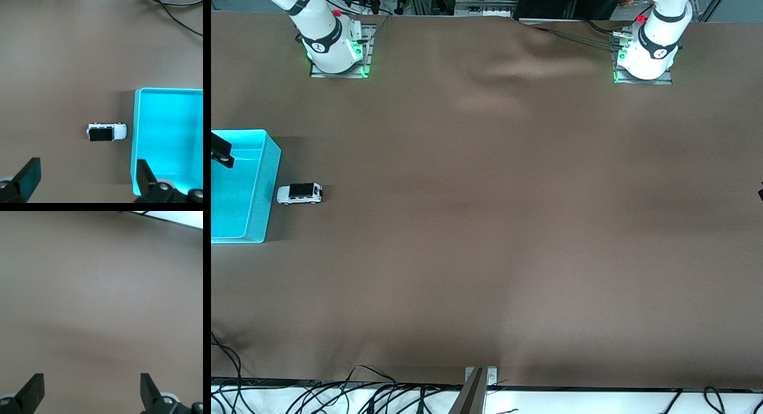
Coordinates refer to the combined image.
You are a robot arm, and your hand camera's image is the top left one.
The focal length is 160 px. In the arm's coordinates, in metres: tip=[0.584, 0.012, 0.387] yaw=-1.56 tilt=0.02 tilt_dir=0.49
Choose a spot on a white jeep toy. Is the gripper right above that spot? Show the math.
White jeep toy: pixel (107, 132)
Spot straight below the gripper: (97, 108)
Gap right in the picture ≈ 0.031 m
Gap up in the picture ≈ -0.069 m
Picture right, in the arm's axes = (cos(yaw), sin(yaw)) = (cos(-1.56), sin(-1.56)) = (0.011, -1.000)
Picture up, in the arm's axes = (-sin(yaw), cos(yaw)) = (1.000, 0.011)
Move = gap right · picture right + gap up · picture up = 0.031 · (0.011, -1.000) + (-0.069) · (1.000, 0.011) = (-0.069, -0.032) m
Target = tip + move = (0.584, 0.012) + (-0.069, -0.032) = (0.515, -0.020) m
Length of the move = √((-0.069)² + (-0.032)²) = 0.076 m
Lined up (within 0.02 m)? 0.076 ≥ 0.02, so no
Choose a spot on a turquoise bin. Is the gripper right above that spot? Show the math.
Turquoise bin: pixel (135, 139)
Spot straight below the gripper: (97, 108)
Gap right in the picture ≈ 0.112 m
Gap up in the picture ≈ -0.082 m
Picture right, in the arm's axes = (cos(yaw), sin(yaw)) = (cos(-1.56), sin(-1.56)) = (0.011, -1.000)
Picture up, in the arm's axes = (-sin(yaw), cos(yaw)) = (1.000, 0.011)
Move = gap right · picture right + gap up · picture up = 0.112 · (0.011, -1.000) + (-0.082) · (1.000, 0.011) = (-0.081, -0.113) m
Target = tip + move = (0.584, 0.012) + (-0.081, -0.113) = (0.503, -0.101) m
Length of the move = √((-0.081)² + (-0.113)²) = 0.139 m
Lined up (within 0.02 m)? 0.139 ≥ 0.02, so no
